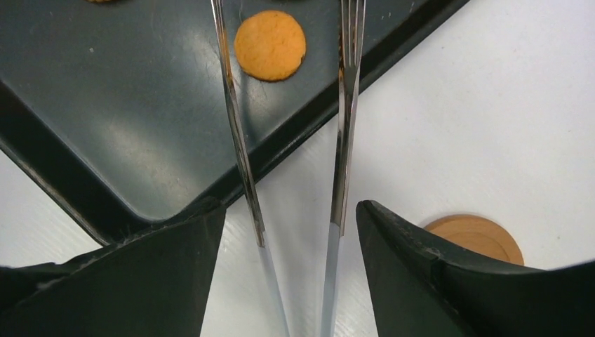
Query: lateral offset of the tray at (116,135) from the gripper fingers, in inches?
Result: 4.3 in to the left
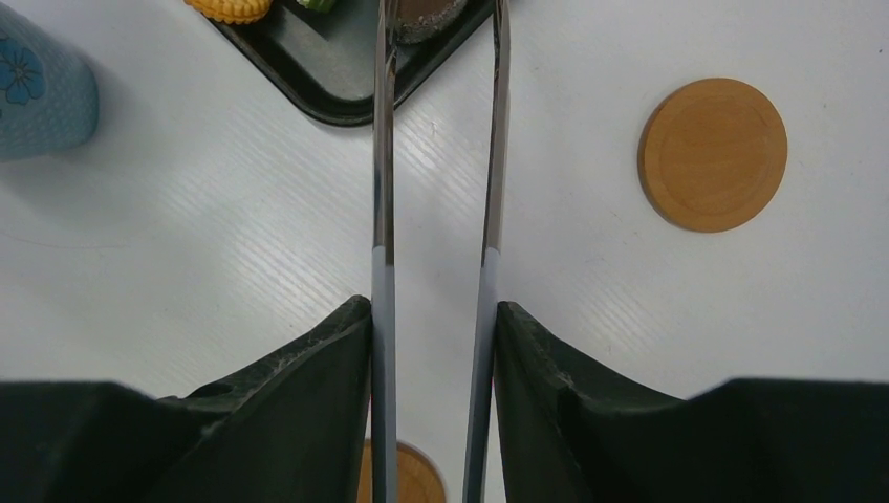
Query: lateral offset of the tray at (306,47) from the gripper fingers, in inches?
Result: 2.8 in to the left
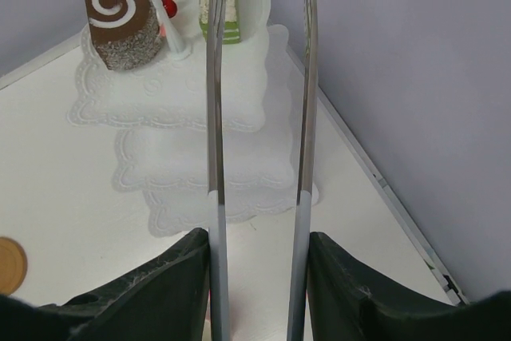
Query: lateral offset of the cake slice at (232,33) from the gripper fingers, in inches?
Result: 0.9 in to the left
